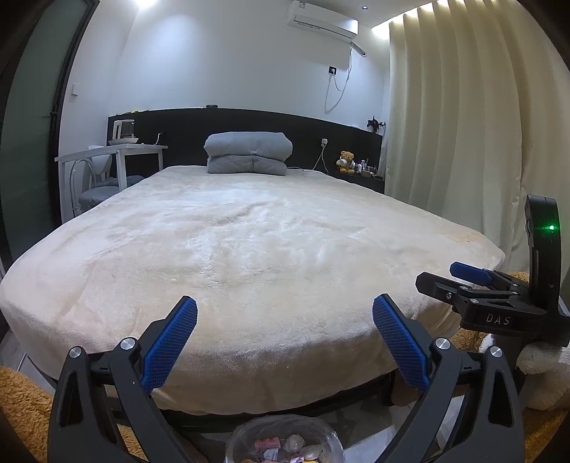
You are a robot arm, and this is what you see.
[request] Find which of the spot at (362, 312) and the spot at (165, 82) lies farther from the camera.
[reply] The spot at (165, 82).
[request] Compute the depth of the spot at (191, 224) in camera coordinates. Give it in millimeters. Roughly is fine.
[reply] 455 mm.
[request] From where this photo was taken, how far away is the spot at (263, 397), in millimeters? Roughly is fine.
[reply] 249 mm.
